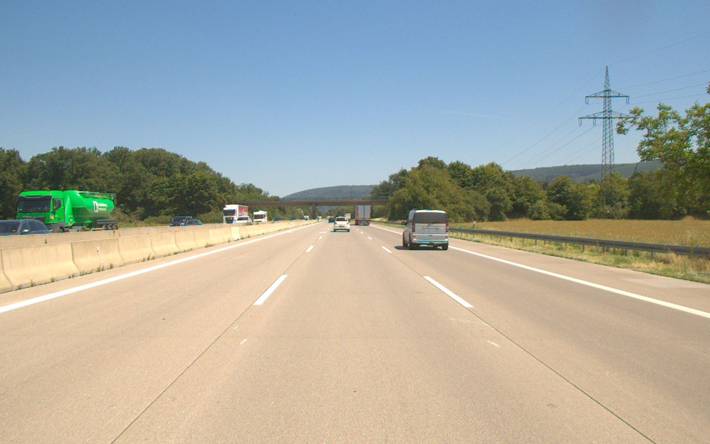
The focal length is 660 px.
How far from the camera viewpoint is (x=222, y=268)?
19.8 m

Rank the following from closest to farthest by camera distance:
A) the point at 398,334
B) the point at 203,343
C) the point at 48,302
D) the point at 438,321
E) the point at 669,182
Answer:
the point at 203,343, the point at 398,334, the point at 438,321, the point at 48,302, the point at 669,182

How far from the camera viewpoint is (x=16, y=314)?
1036 cm

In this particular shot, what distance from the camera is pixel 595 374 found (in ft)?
21.6

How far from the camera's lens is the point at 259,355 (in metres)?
7.37

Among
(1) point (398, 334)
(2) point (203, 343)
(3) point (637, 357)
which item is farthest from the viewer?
(1) point (398, 334)

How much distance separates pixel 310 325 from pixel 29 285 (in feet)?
25.3

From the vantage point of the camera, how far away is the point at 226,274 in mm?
17725

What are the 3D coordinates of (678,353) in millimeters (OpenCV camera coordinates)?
(3774, 1457, 7702)

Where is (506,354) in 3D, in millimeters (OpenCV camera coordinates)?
(1720, 1428, 7486)

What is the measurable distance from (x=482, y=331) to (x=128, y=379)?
479 centimetres

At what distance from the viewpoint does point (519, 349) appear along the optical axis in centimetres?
776

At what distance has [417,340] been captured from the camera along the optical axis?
832 cm

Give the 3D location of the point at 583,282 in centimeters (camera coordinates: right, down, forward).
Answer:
(557, 141, 1608)

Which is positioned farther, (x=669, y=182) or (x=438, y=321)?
(x=669, y=182)

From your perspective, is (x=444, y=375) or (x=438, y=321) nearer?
(x=444, y=375)

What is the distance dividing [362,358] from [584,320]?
14.5ft

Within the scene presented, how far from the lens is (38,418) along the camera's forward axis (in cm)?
504

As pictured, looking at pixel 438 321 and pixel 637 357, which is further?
pixel 438 321

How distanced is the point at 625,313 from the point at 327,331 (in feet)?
17.2

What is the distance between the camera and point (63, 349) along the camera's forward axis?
7557mm

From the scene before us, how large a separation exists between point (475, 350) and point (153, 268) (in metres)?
13.7

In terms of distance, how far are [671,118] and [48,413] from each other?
113 feet
